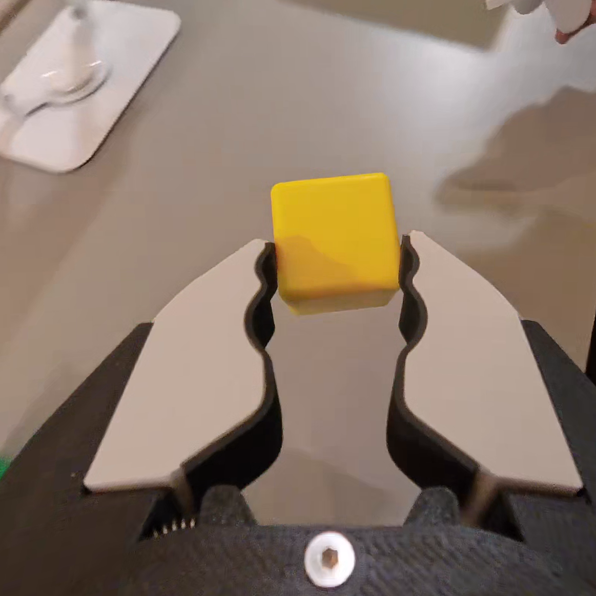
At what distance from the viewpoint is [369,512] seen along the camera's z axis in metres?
0.269

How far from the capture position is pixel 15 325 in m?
0.383

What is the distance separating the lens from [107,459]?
0.069m

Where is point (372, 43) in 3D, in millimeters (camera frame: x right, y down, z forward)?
(78, -259, 402)

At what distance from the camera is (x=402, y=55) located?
388 mm

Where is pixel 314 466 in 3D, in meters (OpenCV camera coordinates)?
(0.014, 0.114, 0.287)

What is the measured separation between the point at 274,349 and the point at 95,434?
0.248 metres

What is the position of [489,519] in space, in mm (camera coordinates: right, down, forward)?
(30, 35, 64)

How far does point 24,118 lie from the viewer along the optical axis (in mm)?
466

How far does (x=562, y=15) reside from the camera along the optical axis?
251mm

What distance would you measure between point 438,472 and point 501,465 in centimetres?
1.0

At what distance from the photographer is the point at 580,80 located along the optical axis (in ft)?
1.098

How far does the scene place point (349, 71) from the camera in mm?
396

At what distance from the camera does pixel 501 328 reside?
8.8 cm
